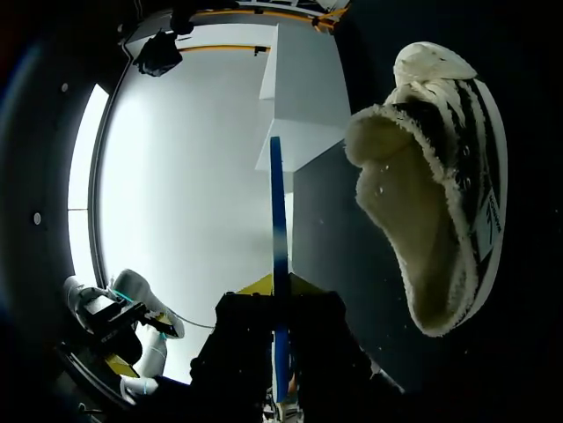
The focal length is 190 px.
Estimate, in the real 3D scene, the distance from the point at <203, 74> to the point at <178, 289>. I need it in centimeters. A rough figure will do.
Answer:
198 centimeters.
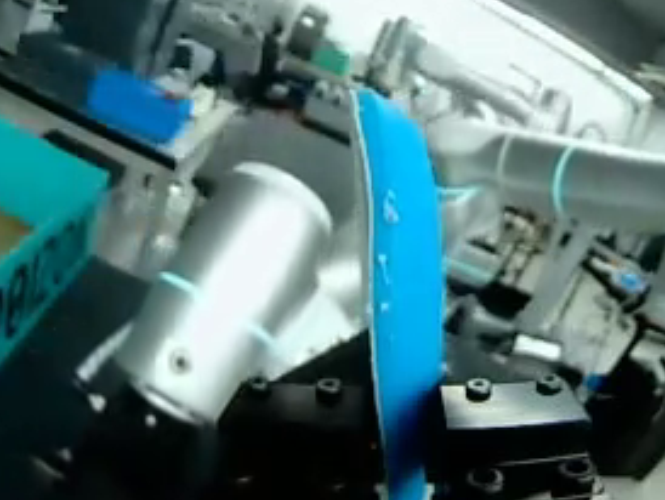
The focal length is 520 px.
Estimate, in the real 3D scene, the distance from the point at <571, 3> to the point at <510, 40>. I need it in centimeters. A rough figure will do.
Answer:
76 centimeters.
